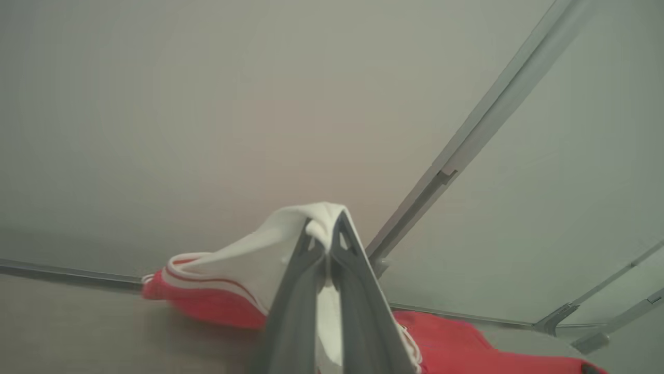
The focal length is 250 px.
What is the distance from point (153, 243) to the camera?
41.9 centimetres

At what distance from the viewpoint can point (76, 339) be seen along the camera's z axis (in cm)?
16.7

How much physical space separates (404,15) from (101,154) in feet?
1.35

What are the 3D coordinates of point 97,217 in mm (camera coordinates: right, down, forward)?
(-349, 29, 368)

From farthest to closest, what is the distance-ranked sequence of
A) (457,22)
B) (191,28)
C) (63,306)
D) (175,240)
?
1. (175,240)
2. (457,22)
3. (191,28)
4. (63,306)

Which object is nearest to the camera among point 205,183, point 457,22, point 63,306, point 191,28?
point 63,306

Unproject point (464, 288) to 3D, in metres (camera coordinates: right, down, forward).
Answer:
(0.404, 0.273, 0.763)

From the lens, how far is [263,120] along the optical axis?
33.7 centimetres

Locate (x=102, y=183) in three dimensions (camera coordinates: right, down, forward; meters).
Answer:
(-0.314, -0.021, 0.339)

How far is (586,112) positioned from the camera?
17.00 inches

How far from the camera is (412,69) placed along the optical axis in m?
0.34

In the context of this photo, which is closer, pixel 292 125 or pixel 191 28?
pixel 191 28

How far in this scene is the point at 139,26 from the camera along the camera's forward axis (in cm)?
24.9

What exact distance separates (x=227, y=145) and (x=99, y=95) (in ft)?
0.48

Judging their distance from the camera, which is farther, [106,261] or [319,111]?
[106,261]

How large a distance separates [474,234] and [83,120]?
2.389 ft

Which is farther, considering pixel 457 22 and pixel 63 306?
pixel 457 22

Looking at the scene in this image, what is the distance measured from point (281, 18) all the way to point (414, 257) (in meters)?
0.55

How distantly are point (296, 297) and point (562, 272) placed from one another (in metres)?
1.12

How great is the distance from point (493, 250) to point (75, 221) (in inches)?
33.96

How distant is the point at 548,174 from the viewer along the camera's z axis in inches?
20.25

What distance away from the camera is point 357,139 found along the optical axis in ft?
1.26

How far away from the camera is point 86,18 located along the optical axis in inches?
9.21
